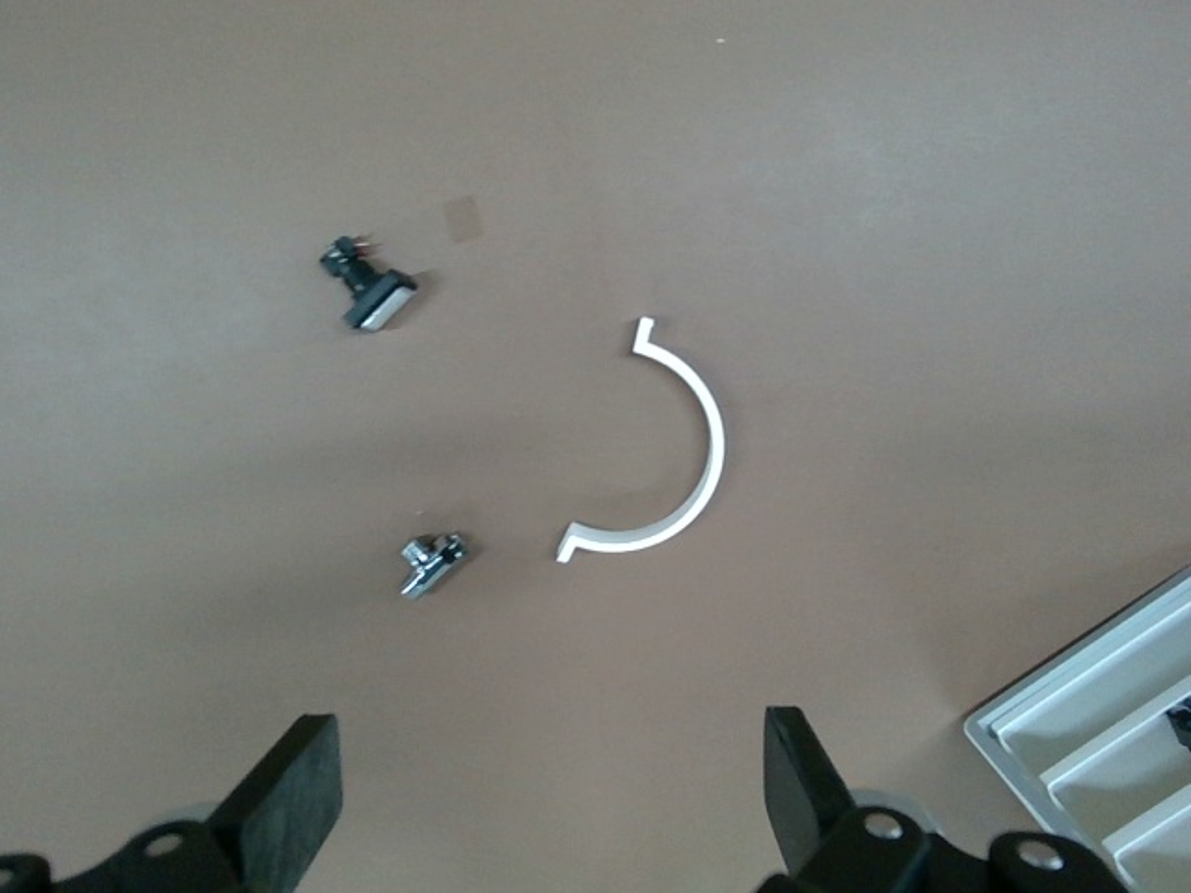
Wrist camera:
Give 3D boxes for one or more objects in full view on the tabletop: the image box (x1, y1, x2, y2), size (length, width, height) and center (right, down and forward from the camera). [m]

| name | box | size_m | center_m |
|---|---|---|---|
| black plastic connector | [320, 236, 419, 331] | [0.064, 0.052, 0.026] | [-0.166, -0.119, 0.516] |

